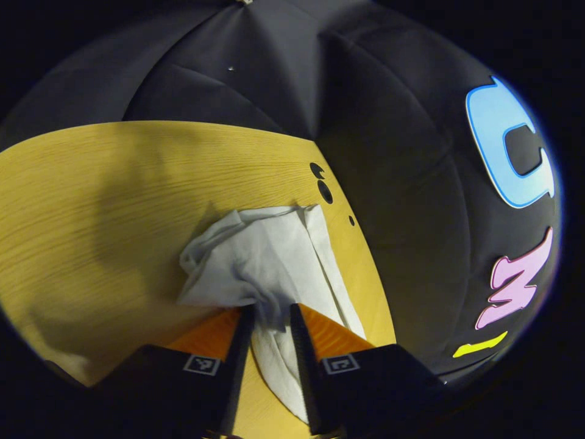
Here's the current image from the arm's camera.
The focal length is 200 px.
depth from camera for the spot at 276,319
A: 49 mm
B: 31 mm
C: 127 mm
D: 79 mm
C
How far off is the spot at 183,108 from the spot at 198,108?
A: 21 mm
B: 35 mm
B
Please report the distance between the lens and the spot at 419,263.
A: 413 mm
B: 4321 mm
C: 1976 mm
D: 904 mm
A
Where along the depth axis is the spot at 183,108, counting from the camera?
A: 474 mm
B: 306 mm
B
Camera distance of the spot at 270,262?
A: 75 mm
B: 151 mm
B
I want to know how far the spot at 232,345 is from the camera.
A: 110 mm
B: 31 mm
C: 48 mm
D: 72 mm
D
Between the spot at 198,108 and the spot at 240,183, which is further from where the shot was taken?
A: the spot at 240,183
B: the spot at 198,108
B
